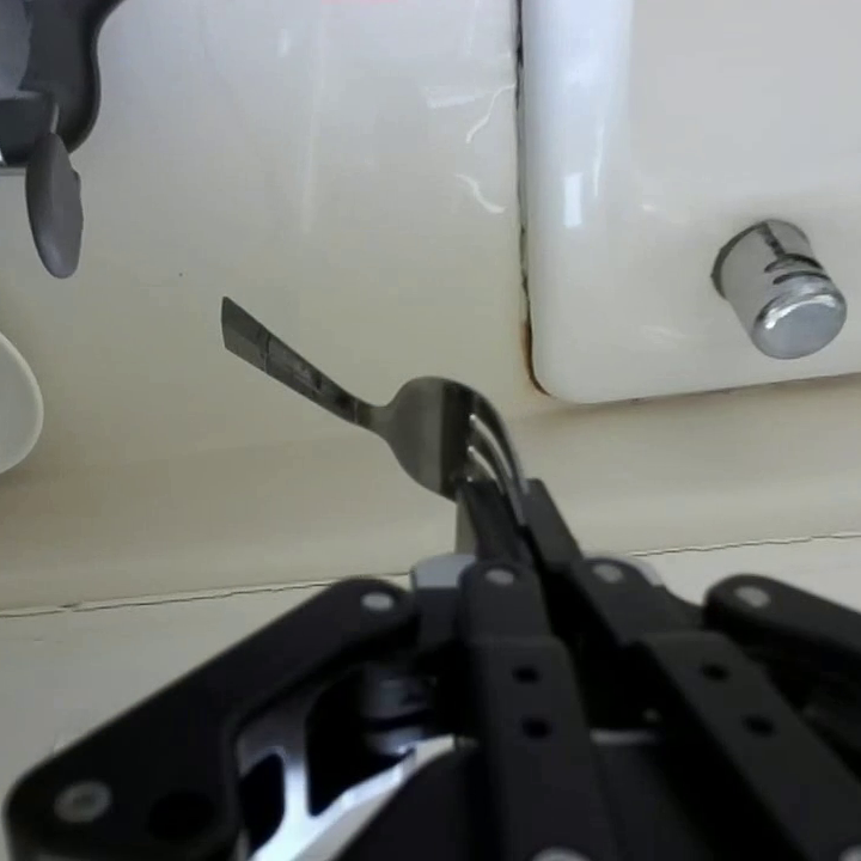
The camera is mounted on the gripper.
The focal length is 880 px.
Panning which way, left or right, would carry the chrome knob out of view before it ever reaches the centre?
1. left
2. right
1. left

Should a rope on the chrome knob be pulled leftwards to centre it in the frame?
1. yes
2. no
1. yes

